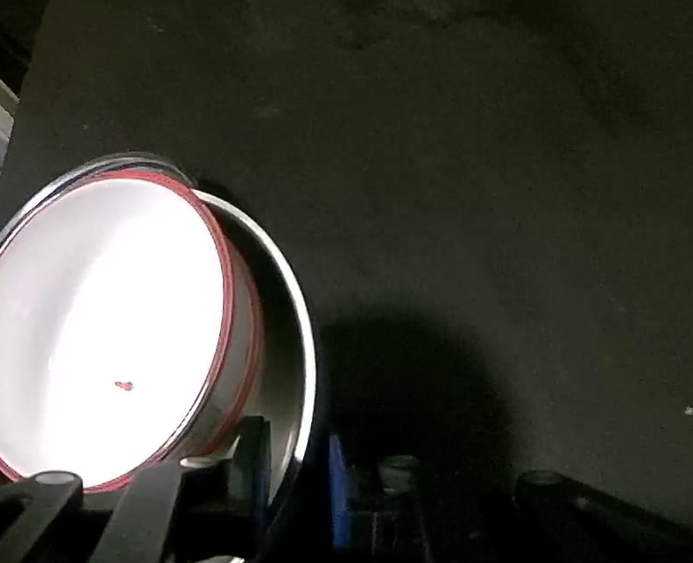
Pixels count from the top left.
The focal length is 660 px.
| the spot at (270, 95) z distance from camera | 36 centimetres |
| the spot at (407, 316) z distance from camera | 26 centimetres |
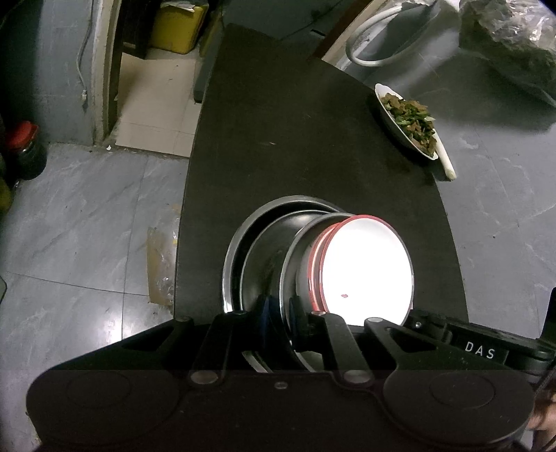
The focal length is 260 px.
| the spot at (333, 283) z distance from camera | 15 centimetres |
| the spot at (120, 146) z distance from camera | 91 centimetres |
